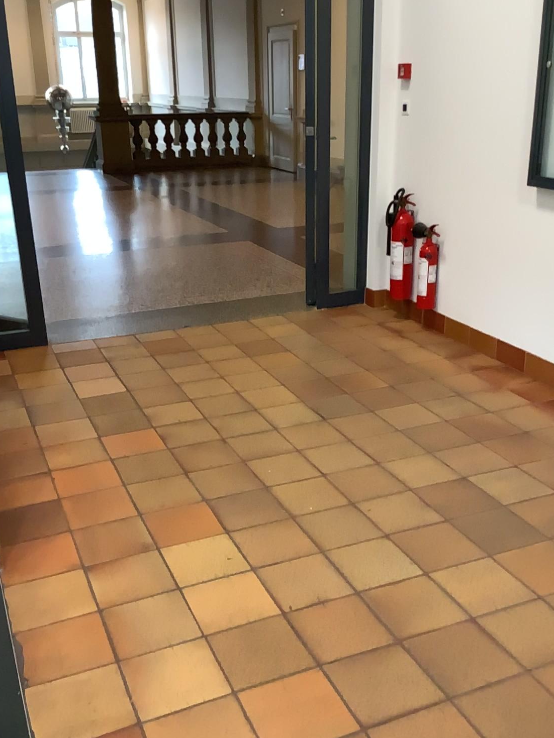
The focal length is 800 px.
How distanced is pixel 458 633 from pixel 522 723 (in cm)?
36

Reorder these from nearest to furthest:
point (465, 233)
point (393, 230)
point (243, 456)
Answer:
point (243, 456), point (465, 233), point (393, 230)

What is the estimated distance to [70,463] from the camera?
3.33m

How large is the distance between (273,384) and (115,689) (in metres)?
2.22

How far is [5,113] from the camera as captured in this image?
4.36 meters

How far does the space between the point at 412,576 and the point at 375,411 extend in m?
1.35

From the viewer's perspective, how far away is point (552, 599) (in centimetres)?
244

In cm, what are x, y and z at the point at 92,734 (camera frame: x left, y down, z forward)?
(45, 89, 195)

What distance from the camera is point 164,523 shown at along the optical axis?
2.88 metres

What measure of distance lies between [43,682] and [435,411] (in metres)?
2.27

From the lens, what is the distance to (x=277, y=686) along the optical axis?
2.10 m

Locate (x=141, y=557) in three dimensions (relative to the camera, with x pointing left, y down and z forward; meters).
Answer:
(0.45, 0.63, 2.68)

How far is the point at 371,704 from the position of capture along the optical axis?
203cm

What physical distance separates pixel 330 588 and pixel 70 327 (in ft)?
9.87

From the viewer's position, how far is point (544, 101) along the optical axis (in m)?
3.86

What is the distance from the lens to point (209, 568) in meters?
2.62

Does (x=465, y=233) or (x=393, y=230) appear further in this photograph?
(x=393, y=230)

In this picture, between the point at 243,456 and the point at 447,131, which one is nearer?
the point at 243,456

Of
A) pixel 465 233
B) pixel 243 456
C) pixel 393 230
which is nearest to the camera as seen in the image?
pixel 243 456

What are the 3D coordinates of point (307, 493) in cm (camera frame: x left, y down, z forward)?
(-12, 48, 309)

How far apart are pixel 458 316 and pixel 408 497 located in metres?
2.01

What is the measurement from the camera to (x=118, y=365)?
440 cm
